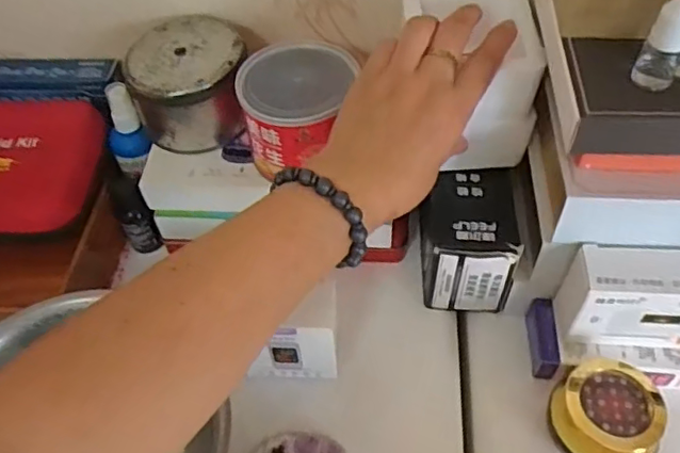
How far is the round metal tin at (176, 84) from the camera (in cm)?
50.1
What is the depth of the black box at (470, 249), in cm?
48.9
